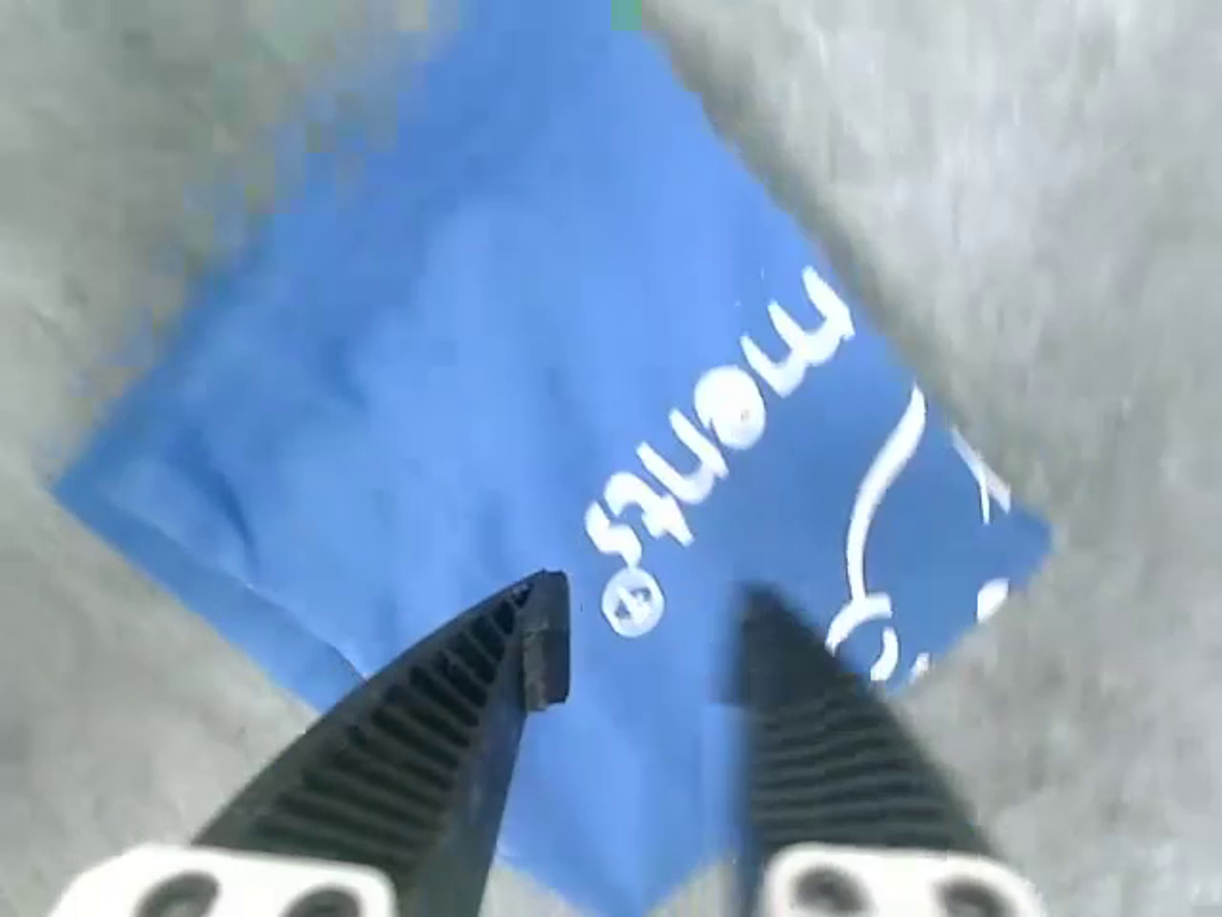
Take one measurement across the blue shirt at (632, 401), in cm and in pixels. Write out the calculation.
Actual span ≈ 16.0 cm
Edge pixels: (318, 709), (803, 235)
Span in pixels = √((803 - 318)² + (709 - 235)²) = 678 px
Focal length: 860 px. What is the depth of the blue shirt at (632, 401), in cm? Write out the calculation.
Depth = focal length × actual span / span in pixels = 860 × 16.0 / 678 = 20.3 cm
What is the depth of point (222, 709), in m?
0.218
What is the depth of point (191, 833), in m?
0.230
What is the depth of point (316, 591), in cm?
20.0
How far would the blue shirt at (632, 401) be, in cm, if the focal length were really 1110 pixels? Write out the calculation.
Depth = focal length × actual span / span in pixels = 1110 × 16.0 / 678 = 26.2 cm
